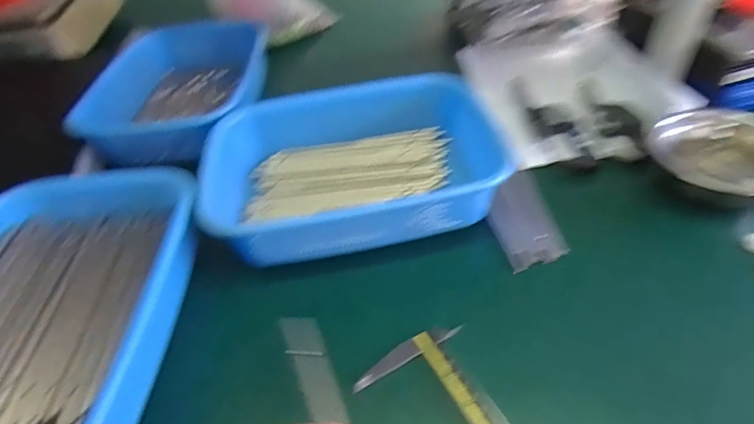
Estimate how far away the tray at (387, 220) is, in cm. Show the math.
Opposite edges: (196, 212), (512, 153)
Physical size ~ 34.2 cm
Apparent size = sqrt((512 - 196)**2 + (212 - 153)**2) = 321 px
Focal length ~ 440 px
Depth = focal length * physical size / apparent size = 440 * 34.2 / 321 = 46.9 cm
